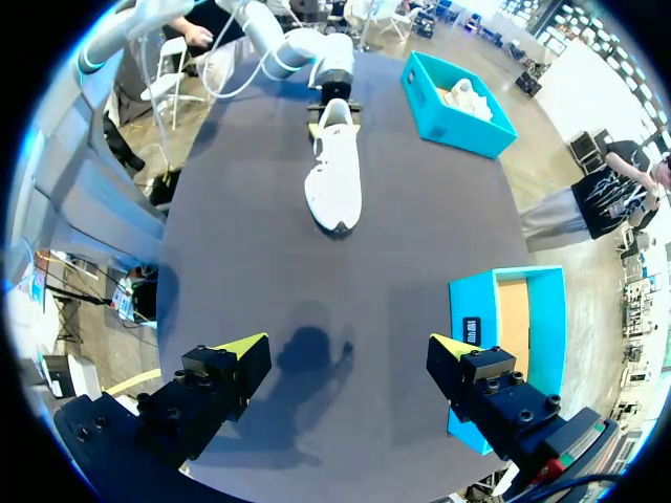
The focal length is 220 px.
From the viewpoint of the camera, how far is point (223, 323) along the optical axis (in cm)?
35.8

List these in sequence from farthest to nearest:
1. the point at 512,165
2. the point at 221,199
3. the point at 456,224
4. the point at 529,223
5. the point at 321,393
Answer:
the point at 512,165 > the point at 529,223 > the point at 456,224 > the point at 221,199 > the point at 321,393

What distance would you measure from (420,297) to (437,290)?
0.142ft

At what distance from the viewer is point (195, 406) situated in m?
0.043

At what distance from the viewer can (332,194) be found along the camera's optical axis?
0.378 metres

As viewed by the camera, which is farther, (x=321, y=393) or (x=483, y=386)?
(x=321, y=393)

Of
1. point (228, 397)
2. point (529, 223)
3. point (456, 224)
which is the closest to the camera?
point (228, 397)

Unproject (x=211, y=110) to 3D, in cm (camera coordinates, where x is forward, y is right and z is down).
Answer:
(47.2, -43.3, -46.0)

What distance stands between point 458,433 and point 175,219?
0.798 metres

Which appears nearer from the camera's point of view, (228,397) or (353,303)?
(228,397)

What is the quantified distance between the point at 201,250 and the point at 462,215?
0.608 m

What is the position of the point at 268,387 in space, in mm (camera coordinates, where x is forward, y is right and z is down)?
(344, -153, 244)

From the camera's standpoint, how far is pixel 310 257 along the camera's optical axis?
0.416 metres

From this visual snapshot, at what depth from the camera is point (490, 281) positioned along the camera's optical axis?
0.320 meters

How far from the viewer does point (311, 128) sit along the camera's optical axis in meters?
0.438

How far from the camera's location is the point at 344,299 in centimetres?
40.7

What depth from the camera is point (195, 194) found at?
1.333 ft

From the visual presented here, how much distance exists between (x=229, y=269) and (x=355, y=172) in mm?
306

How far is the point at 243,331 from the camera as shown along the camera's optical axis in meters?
0.362

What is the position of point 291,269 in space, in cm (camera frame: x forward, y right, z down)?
(40.5, -10.9, 2.3)

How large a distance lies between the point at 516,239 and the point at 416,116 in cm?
47.4

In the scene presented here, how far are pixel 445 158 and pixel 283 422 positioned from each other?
2.468 feet

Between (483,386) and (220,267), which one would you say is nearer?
(483,386)
